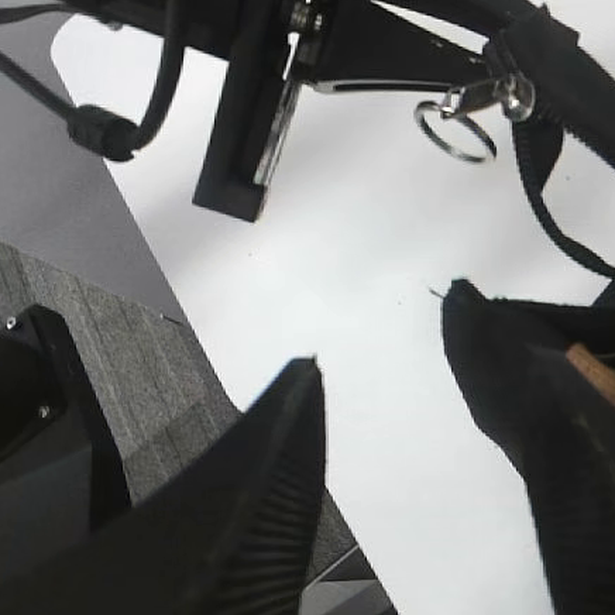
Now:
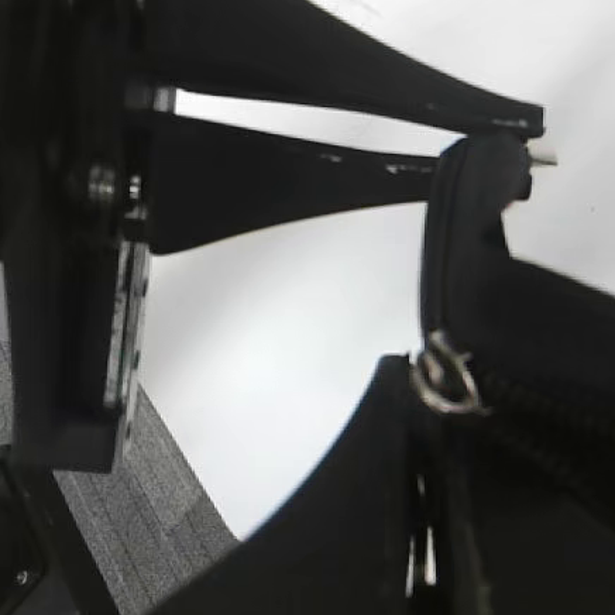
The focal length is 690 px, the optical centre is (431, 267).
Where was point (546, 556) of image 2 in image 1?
on the gripper
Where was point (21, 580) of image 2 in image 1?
[43, 413]
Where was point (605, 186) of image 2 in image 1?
[580, 156]
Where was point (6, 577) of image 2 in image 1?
[30, 409]
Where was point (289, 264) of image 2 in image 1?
[313, 186]
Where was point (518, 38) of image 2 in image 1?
hidden
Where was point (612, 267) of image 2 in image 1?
[576, 217]
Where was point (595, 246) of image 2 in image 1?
[566, 200]
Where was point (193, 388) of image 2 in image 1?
[214, 277]
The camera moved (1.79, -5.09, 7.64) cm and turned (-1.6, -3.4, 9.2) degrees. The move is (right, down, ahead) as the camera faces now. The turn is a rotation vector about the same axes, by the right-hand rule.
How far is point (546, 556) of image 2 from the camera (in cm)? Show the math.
Same point in image 1: it moves with the camera, so can't triangulate
Depth by eye ≈ 6.5 cm
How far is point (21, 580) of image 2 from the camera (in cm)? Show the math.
Same point in image 1: (43, 413)
Lens distortion: small
With the camera's turn undone = (43, 413) rotated by (1.6, 3.4, -9.2) degrees = (123, 444)
Parallax in y = 444 - 580 = -136 px
Pixels from centre = 444 - 267 = 177 px
Depth = (focal length · move down - pixels from centre · move ahead) / parallax = (690 · (-5.09) - 177 · 7.64) / (-136) = (-3512.1 - 1352.28) / (-136) = -4864.38 / (-136) = 35.8 cm
